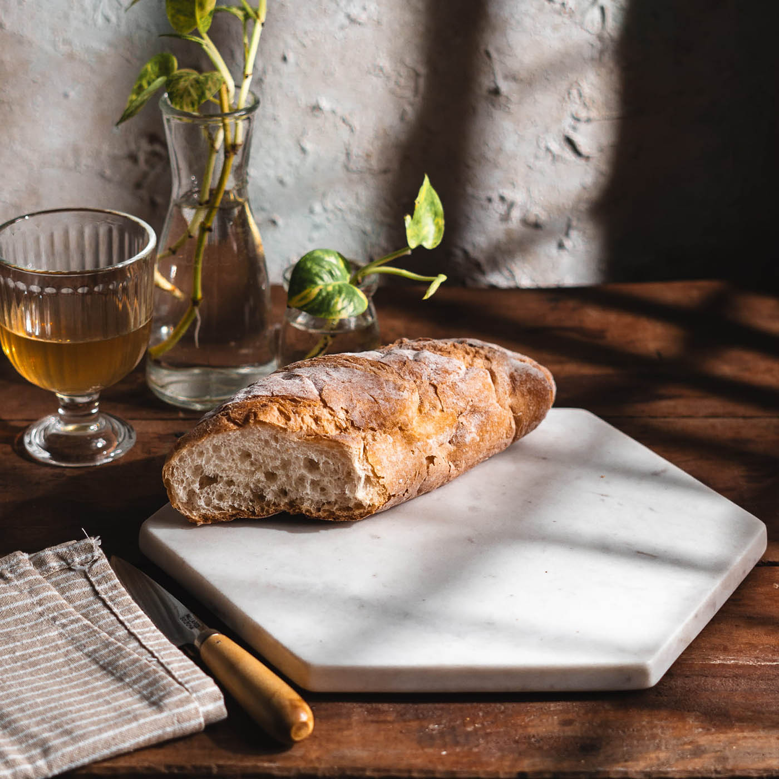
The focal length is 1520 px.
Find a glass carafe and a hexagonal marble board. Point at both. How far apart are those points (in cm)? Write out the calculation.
Glass carafe: pixel (210, 266), depth ≈ 83.6 cm
Hexagonal marble board: pixel (481, 572), depth ≈ 71.6 cm
Difference across the image ≈ 21.0 cm
Depth difference = 83.6 - 71.6 = 12.0 cm
Total distance = √(difference across the image² + depth difference²) = √(21.0² + 12.0²) = 24.2 cm
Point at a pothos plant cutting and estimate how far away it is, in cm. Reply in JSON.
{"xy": [344, 276], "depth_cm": 81.8}
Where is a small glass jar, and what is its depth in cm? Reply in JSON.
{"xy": [327, 330], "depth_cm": 84.8}
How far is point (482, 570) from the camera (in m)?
0.718
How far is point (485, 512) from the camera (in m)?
0.761
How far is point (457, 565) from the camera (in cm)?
72.0
